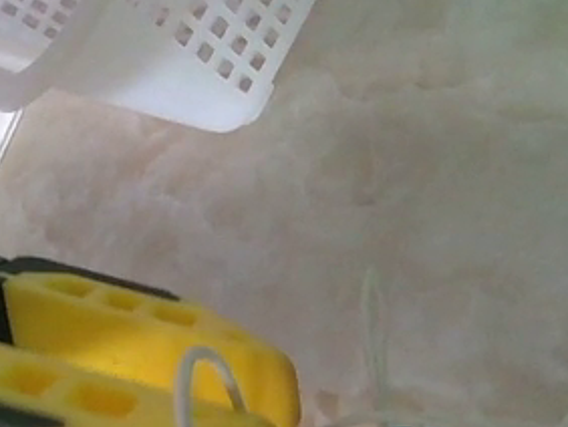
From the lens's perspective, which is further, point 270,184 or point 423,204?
point 270,184

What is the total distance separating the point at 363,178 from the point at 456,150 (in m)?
0.035

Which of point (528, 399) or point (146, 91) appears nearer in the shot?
point (528, 399)

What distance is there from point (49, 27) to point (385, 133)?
0.853ft

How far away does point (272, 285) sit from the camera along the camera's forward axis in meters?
0.287

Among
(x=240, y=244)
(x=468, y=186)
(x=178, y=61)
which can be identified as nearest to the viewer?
(x=468, y=186)

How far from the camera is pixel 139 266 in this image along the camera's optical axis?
34.5 cm

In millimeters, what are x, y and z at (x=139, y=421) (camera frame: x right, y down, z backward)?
(-20, 29, -109)

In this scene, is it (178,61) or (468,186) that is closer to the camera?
(468,186)

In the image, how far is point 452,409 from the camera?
0.733 ft

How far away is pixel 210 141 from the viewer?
34.8cm

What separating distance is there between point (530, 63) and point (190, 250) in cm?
14.9

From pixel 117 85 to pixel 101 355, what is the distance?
136mm

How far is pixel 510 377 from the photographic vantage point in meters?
0.216

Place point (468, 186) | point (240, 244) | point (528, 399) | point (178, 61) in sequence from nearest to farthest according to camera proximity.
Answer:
point (528, 399), point (468, 186), point (178, 61), point (240, 244)

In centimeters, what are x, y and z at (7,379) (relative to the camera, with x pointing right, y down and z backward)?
(-4.1, 2.5, -11.4)

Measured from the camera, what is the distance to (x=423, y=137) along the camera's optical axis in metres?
0.269

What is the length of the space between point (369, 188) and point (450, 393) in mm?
79

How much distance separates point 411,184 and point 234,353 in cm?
13.0

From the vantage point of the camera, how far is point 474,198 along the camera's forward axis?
0.809ft

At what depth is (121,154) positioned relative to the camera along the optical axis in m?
0.393

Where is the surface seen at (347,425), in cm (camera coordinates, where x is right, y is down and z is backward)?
(1.9, 6.3, -24.0)

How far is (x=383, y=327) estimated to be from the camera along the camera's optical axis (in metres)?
0.249
